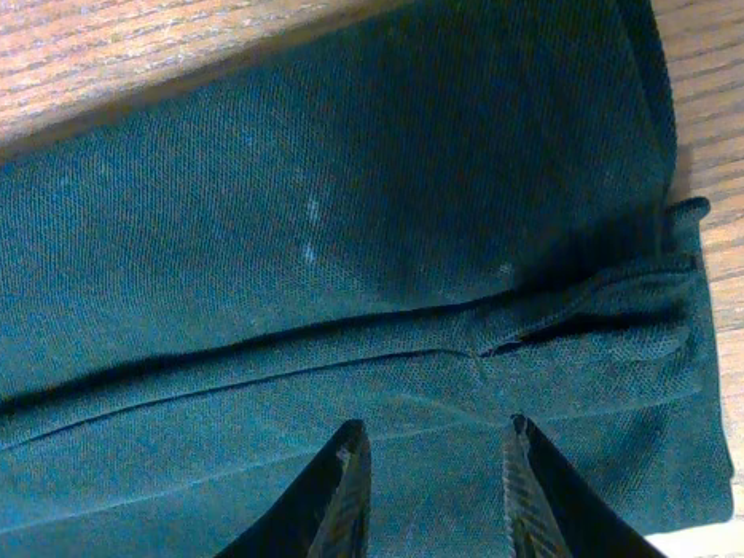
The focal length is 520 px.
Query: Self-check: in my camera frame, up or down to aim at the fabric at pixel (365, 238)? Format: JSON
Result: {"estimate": "up"}
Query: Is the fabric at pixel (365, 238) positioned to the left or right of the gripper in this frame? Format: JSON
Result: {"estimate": "left"}
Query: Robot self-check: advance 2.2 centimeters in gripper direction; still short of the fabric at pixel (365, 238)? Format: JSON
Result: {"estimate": true}
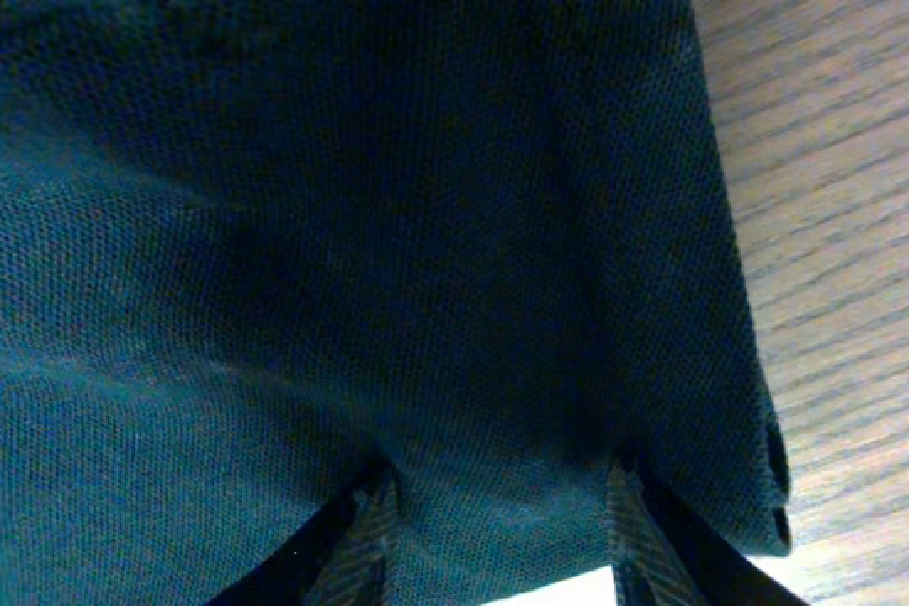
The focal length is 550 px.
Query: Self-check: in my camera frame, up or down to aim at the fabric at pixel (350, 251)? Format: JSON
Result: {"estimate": "up"}
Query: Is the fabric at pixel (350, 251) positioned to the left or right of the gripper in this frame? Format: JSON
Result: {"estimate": "left"}
